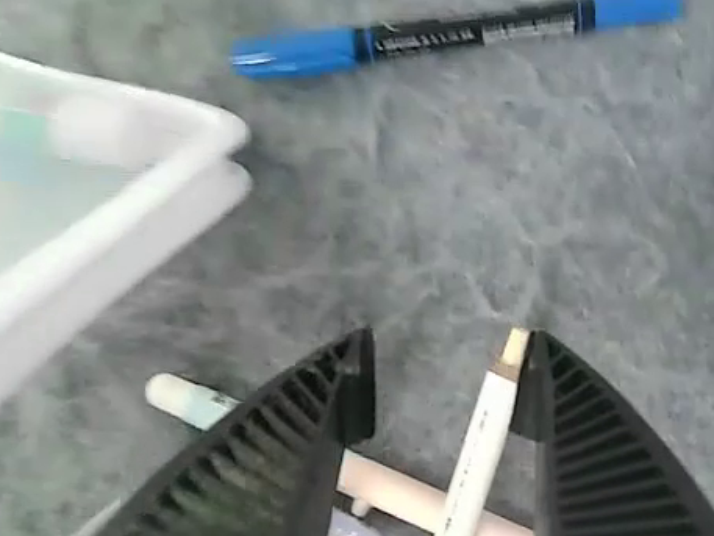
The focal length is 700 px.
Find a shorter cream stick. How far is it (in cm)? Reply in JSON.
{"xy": [397, 493], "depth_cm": 21.4}
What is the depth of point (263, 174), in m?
0.238
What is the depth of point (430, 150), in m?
0.231
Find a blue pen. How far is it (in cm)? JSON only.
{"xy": [452, 30], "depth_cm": 23.3}
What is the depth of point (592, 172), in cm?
22.3
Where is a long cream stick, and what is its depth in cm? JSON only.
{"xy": [471, 483], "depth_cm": 19.6}
